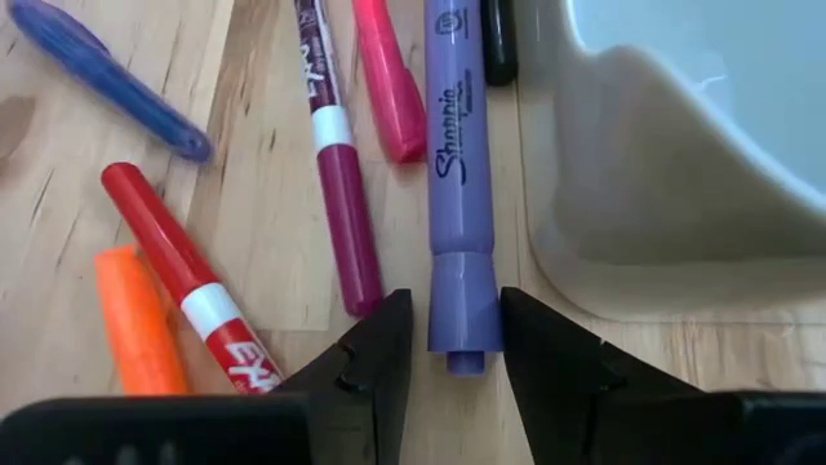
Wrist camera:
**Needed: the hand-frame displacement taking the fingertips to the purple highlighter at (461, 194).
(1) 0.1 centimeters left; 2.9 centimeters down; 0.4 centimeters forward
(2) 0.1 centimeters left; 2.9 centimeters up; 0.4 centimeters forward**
2

